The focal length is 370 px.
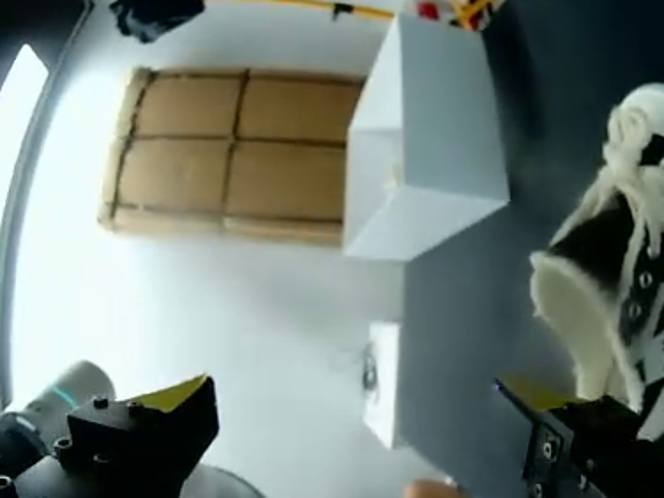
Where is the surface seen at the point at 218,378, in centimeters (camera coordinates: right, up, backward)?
(-48.0, -53.7, -145.0)

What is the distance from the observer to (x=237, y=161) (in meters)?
1.52

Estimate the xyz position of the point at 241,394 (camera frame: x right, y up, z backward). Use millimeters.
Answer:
(-385, -603, -1450)

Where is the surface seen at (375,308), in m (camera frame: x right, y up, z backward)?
(0.184, -0.254, -1.593)

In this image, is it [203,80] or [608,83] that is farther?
[203,80]

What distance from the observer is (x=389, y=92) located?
0.65m

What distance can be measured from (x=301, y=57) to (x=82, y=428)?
199.7cm

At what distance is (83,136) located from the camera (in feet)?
5.23

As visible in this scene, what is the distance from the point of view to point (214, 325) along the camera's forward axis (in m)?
1.50

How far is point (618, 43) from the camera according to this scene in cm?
22.3

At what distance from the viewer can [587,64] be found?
27.1 cm

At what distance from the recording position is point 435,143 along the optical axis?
41.8 cm

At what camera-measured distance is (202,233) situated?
1503 millimetres

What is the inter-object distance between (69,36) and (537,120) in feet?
8.57

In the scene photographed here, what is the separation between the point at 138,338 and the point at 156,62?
4.682ft

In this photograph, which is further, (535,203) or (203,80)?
(203,80)

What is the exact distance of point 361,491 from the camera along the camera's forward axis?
1.44 metres

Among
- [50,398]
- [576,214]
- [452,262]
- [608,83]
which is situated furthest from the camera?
[452,262]

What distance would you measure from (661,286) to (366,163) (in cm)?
70.4

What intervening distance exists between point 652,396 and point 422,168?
1.071ft

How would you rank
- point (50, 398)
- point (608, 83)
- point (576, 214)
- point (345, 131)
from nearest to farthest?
point (576, 214), point (608, 83), point (50, 398), point (345, 131)

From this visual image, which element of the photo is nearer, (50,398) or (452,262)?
(50,398)

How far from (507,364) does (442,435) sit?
0.22 meters
